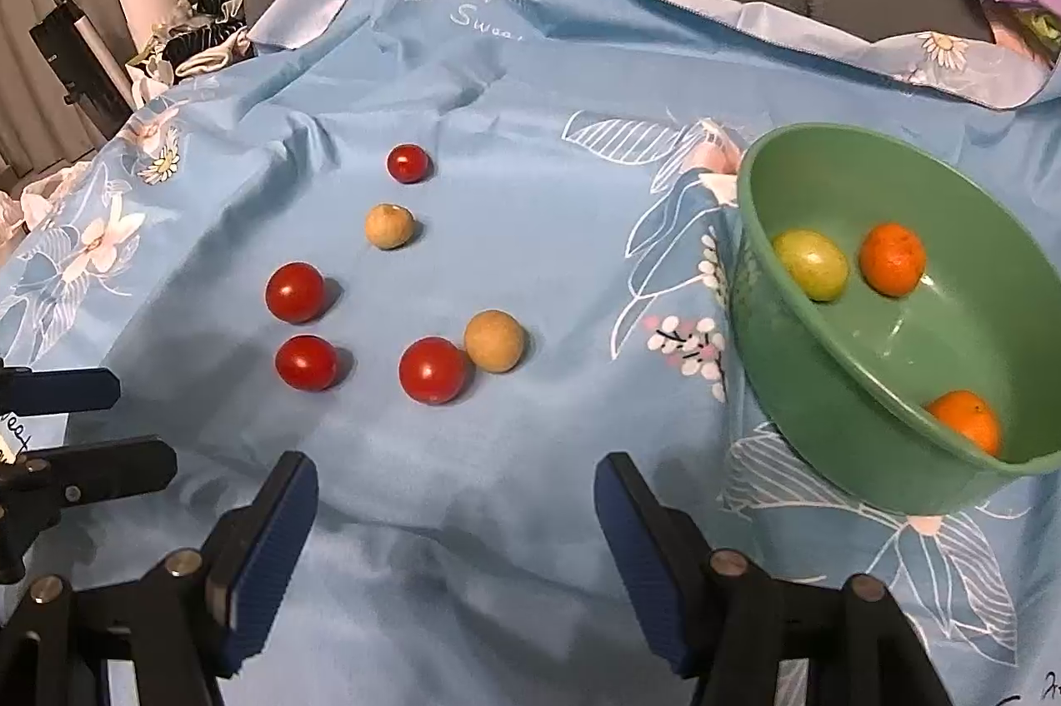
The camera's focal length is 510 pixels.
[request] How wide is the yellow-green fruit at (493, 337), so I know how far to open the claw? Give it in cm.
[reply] about 2.6 centimeters
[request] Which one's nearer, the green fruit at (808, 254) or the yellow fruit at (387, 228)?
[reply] the green fruit
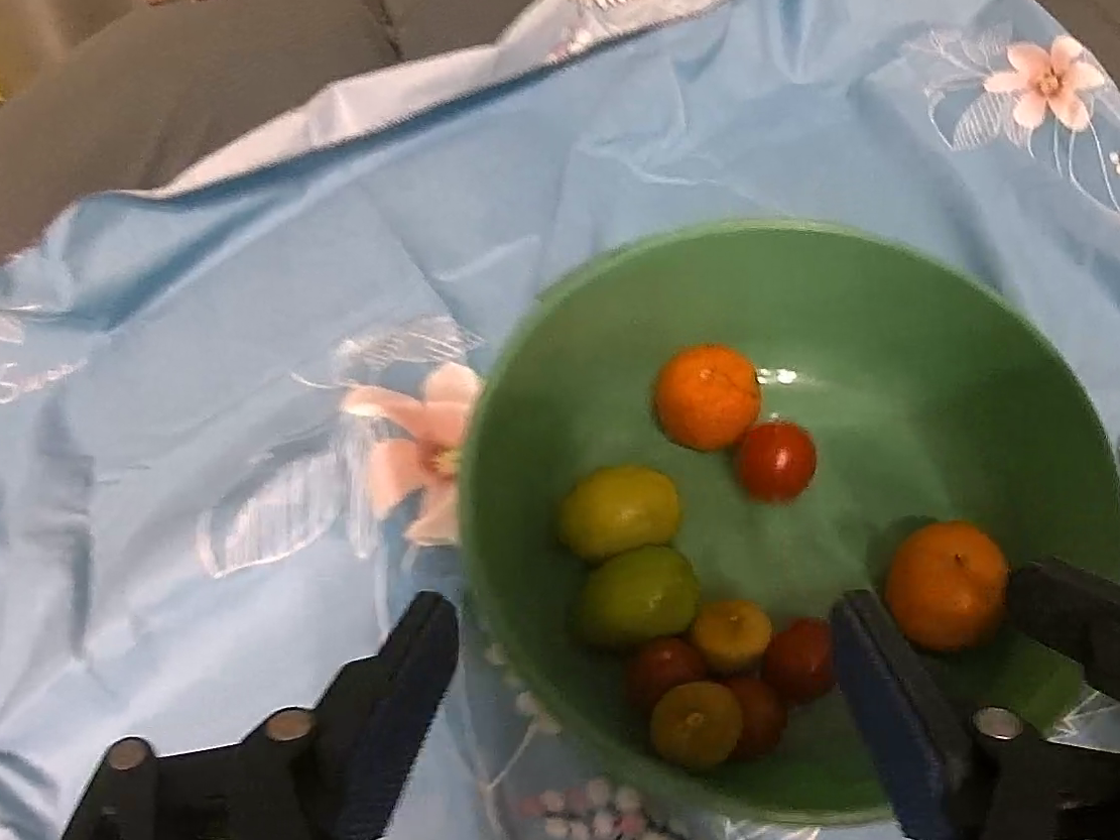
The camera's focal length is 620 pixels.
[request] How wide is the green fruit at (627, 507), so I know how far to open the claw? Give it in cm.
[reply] about 3.0 centimeters
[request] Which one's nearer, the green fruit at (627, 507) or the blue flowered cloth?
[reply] the green fruit
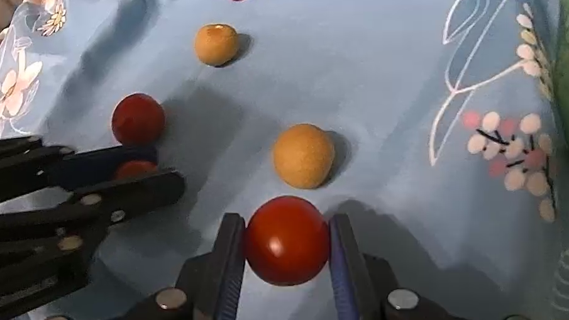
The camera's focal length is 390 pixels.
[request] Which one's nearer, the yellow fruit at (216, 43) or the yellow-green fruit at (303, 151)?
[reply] the yellow-green fruit
